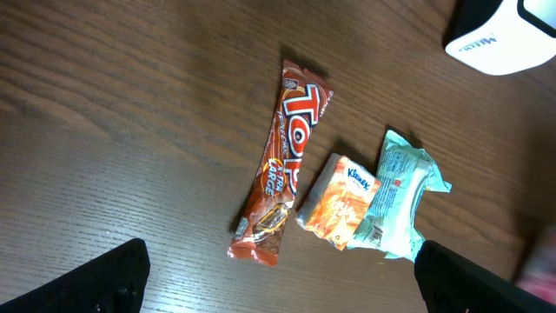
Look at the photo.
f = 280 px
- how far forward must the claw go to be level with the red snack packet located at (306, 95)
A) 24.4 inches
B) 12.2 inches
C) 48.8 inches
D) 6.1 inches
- D
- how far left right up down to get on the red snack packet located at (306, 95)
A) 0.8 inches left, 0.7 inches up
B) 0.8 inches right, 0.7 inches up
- B
